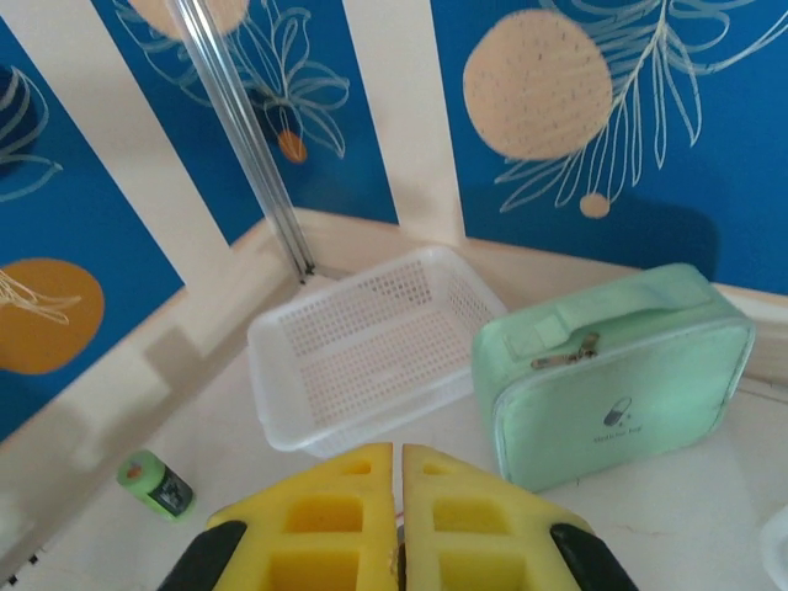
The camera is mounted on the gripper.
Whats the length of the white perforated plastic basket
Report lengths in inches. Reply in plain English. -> The length of the white perforated plastic basket is about 14.0 in.
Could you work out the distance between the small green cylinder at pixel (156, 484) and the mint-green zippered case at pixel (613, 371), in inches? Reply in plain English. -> Measured in 3D, the distance from the small green cylinder to the mint-green zippered case is 21.5 in.
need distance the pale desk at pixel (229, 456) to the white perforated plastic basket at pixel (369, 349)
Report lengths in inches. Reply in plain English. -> The segment joining the pale desk and the white perforated plastic basket has a length of 10.4 in.
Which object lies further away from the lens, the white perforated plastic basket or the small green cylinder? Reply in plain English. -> Of the white perforated plastic basket and the small green cylinder, the one sitting further away is the white perforated plastic basket.
